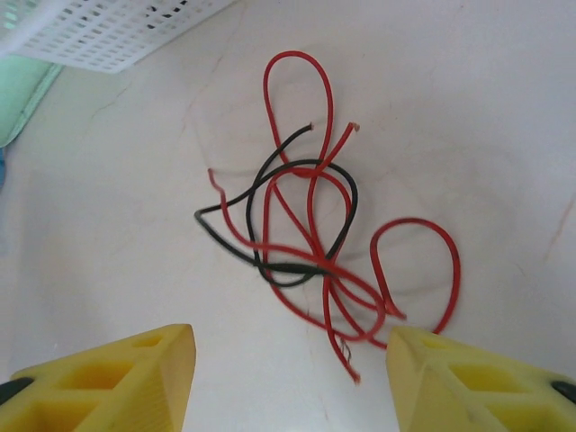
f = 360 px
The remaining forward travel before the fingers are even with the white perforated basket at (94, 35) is 245 millimetres.
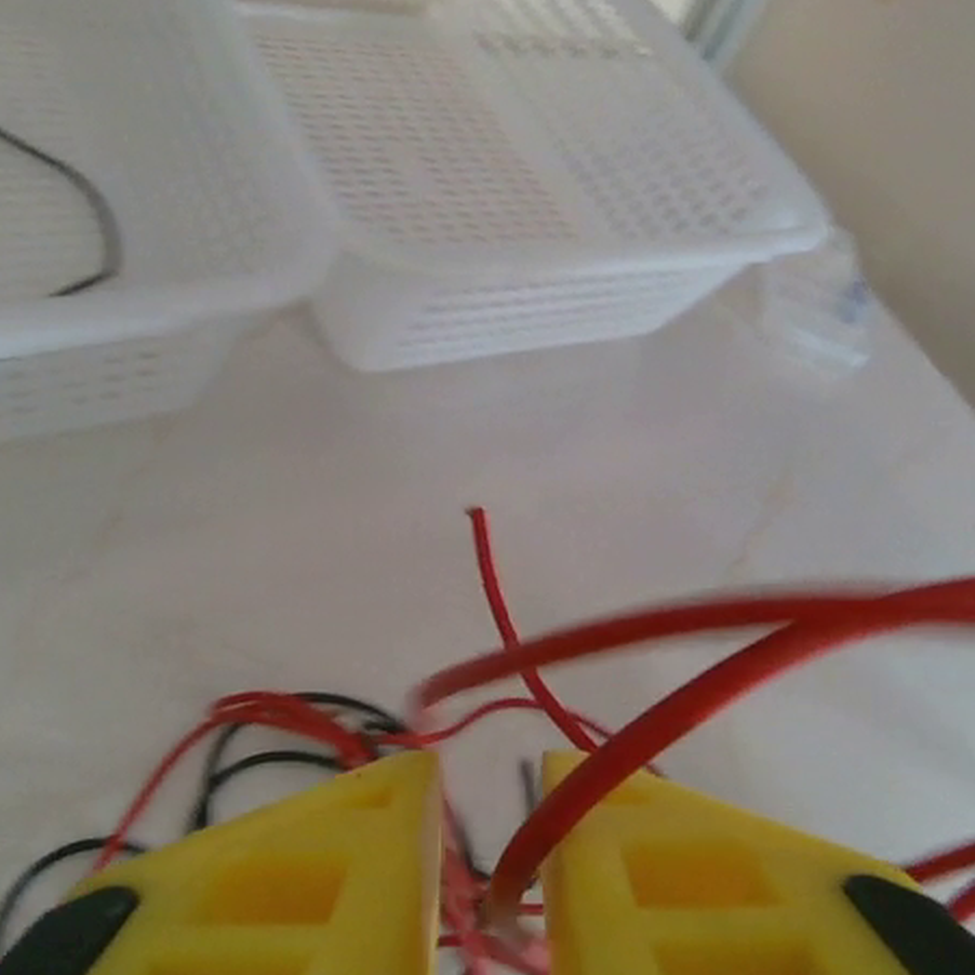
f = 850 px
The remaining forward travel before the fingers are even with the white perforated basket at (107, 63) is 393 millimetres.
